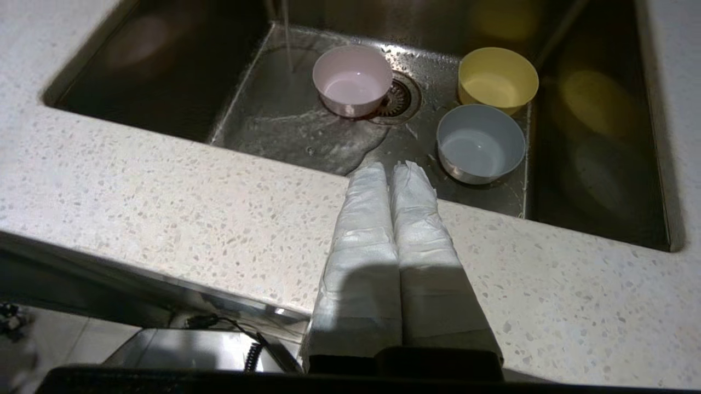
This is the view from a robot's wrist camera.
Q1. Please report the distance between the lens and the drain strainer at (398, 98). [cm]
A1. 58.2

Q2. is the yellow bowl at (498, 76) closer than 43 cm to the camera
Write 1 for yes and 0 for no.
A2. 0

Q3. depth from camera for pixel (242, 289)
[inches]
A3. 8.9

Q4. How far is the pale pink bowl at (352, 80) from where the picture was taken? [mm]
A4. 582

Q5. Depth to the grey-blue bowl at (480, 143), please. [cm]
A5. 53.6

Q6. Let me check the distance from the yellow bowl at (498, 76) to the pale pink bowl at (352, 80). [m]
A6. 0.238

